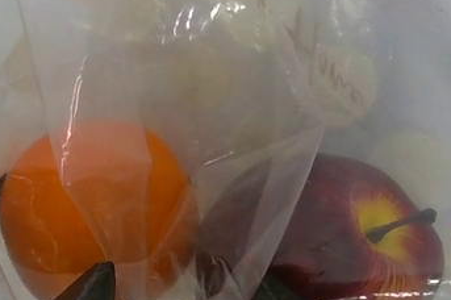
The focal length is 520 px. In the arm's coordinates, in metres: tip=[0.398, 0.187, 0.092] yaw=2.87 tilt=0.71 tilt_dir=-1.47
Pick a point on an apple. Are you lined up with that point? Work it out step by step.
Apple: at (359, 253)
Going straight down, the gripper lands at: (202, 246)
Gap right in the image ≈ 0.050 m
Gap up in the image ≈ 0.006 m
Image right, in the arm's axes = (cos(yaw), sin(yaw)) = (cos(2.87), sin(2.87)) = (-0.963, 0.268)
Image up, in the arm's axes = (-sin(yaw), cos(yaw)) = (-0.268, -0.963)
Move = gap right × image right + gap up × image up = 0.050 × (-0.963, 0.268) + 0.006 × (-0.268, -0.963) = (-0.050, 0.008) m
New position = tip + move = (0.398, 0.187) + (-0.050, 0.008) = (0.348, 0.195) m
Length of the move = √((-0.050)² + 0.008²) = 0.051 m
Lined up (within 0.02 m)? 0.051 ≥ 0.02, so no
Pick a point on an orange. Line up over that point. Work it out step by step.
Orange: at (117, 204)
Going straight down, the gripper lands at: (202, 246)
Gap right in the image ≈ -0.027 m
Gap up in the image ≈ 0.015 m
Image right, in the arm's axes = (cos(yaw), sin(yaw)) = (cos(2.87), sin(2.87)) = (-0.963, 0.268)
Image up, in the arm's axes = (-sin(yaw), cos(yaw)) = (-0.268, -0.963)
Move = gap right × image right + gap up × image up = -0.027 × (-0.963, 0.268) + 0.015 × (-0.268, -0.963) = (0.022, -0.022) m
New position = tip + move = (0.398, 0.187) + (0.022, -0.022) = (0.420, 0.165) m
Length of the move = √(0.022² + (-0.022)²) = 0.031 m
Lined up before moving (within 0.02 m)? 0.031 ≥ 0.02, so no
